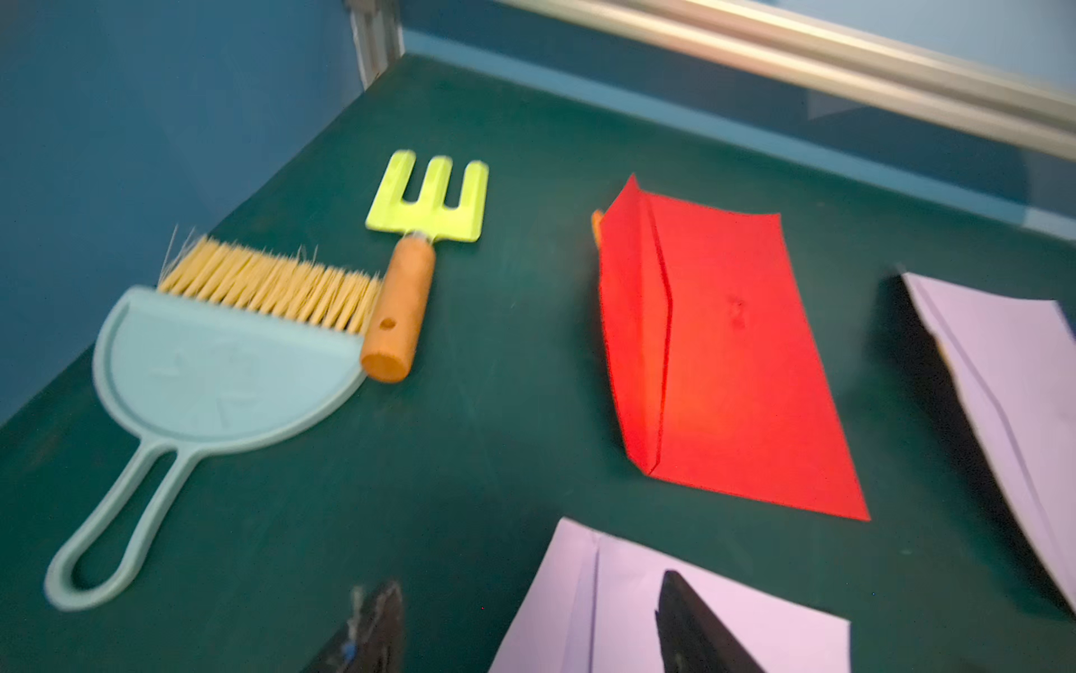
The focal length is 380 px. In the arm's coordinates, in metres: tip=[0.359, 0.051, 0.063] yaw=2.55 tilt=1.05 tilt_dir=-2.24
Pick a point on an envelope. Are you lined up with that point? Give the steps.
Envelope: pixel (584, 627)
Spot straight below the gripper: (511, 596)
Offset right in the picture ≈ 0.028 m
Offset up in the picture ≈ -0.009 m
Picture right, in the arm's axes = (cos(yaw), sin(yaw)) = (cos(2.55), sin(2.55)) = (-0.830, 0.558)
Picture up, in the arm's axes = (-sin(yaw), cos(yaw)) = (-0.558, -0.830)
Move = offset right * picture right + offset up * picture up = 0.028 * (-0.830, 0.558) + (-0.009) * (-0.558, -0.830) = (-0.018, 0.023) m
Target = tip + move = (0.359, 0.051) + (-0.018, 0.023) = (0.341, 0.074) m
Distance to move = sqrt((-0.018)^2 + 0.023^2) = 0.029 m
Lined up (within 0.02 m)? 0.029 >= 0.02, so no
